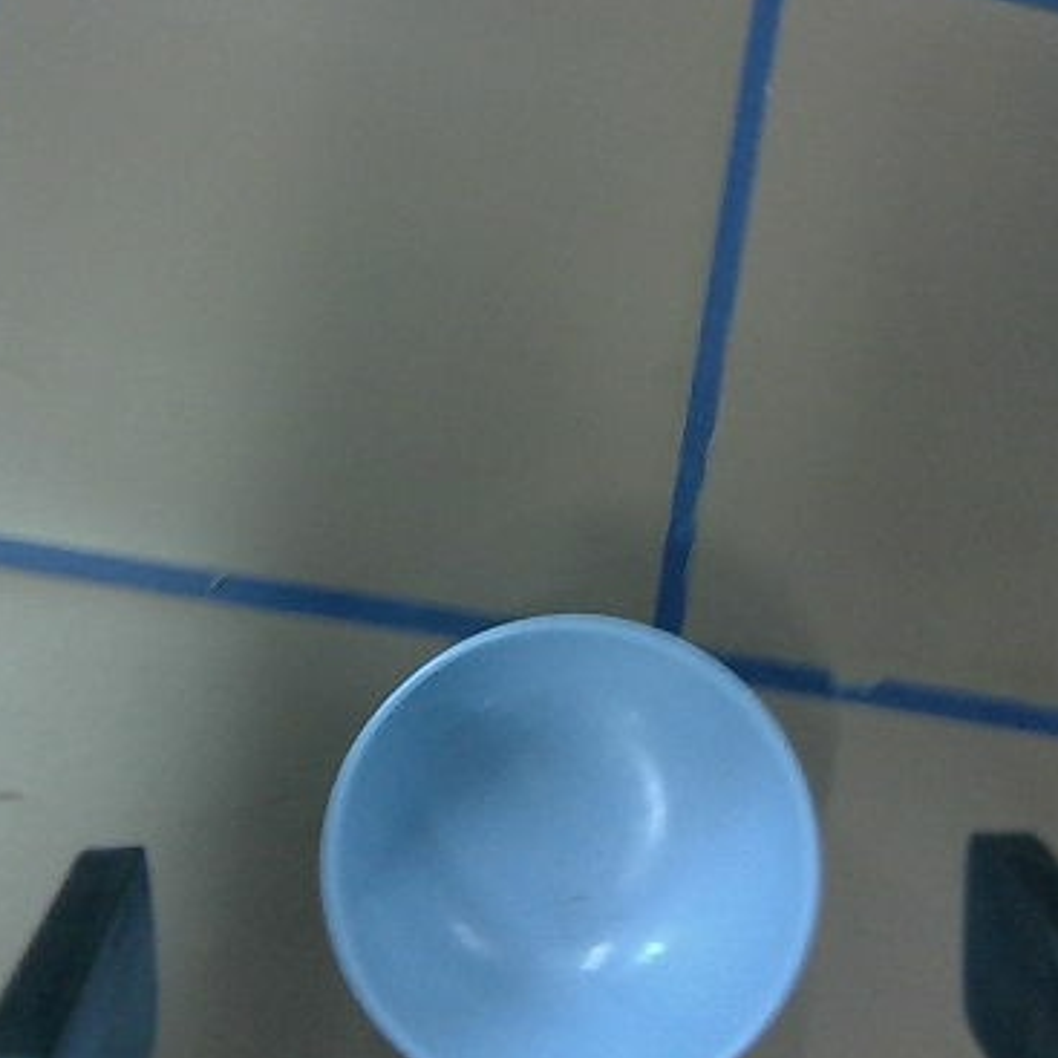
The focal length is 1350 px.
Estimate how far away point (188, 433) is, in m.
0.41
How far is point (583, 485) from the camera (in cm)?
42.6
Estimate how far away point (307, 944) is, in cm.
42.6
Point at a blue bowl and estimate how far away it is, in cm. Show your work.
Position in the image: (575, 863)
Edge pixels: (324, 848), (817, 848)
Size in pixels = 817 - 324 = 493 px
Physical size ≈ 13.6 cm
Depth = focal length * physical size / size in pixels = 1350 * 13.6 / 493 = 37.2 cm
